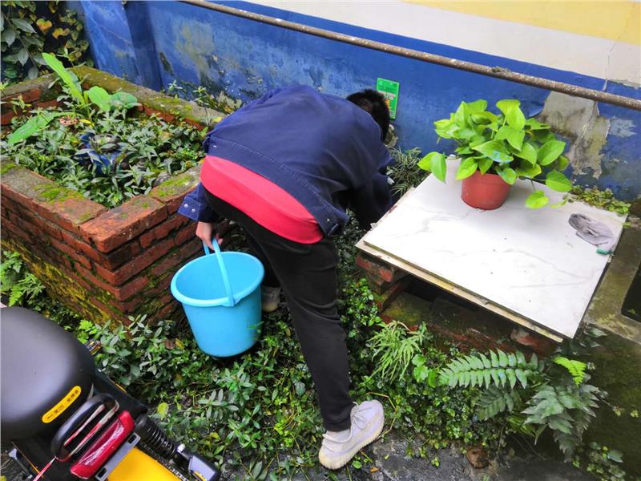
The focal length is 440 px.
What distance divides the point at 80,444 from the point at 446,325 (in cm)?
170

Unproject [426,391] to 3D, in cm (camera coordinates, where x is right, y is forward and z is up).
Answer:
(52, 215, -73)

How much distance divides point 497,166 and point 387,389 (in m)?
1.27

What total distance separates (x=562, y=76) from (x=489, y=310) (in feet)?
4.42

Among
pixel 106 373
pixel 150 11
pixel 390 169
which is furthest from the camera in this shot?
pixel 150 11

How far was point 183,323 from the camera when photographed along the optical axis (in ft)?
9.25

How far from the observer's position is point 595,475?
210 centimetres

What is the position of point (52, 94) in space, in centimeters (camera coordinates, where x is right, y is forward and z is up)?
(-216, 356, 118)

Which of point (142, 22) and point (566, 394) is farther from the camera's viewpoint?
point (142, 22)

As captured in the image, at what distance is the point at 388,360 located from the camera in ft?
7.21

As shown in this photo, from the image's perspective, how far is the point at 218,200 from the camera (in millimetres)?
1976

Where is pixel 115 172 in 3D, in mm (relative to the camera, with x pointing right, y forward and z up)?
(-1321, 2854, 437)

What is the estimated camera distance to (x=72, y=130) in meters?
3.27

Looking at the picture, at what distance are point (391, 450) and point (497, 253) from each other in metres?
1.10

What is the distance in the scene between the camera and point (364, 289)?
2377mm

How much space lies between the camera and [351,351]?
2449 millimetres

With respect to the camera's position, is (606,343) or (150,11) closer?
(606,343)

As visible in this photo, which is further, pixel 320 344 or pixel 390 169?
pixel 390 169

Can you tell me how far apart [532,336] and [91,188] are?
2641 mm

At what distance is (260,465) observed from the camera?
208 centimetres

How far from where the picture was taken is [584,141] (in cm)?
242

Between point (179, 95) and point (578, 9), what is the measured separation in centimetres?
362

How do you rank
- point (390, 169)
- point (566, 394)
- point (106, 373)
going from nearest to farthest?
point (566, 394) < point (106, 373) < point (390, 169)
